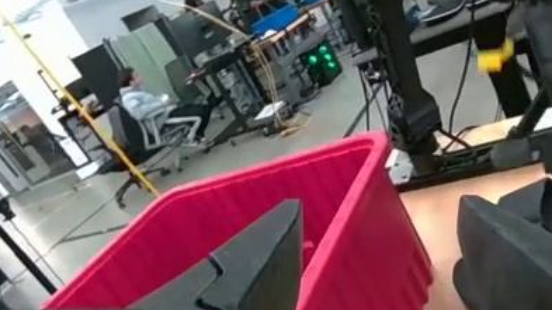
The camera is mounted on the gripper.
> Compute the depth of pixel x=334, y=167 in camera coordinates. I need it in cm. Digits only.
60.8
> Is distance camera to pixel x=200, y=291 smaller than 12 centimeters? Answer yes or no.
Yes.
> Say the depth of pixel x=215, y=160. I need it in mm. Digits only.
4756
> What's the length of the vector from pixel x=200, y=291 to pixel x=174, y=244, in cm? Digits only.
74.4
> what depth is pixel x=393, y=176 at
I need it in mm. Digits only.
833
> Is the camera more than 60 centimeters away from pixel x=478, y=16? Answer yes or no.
Yes.
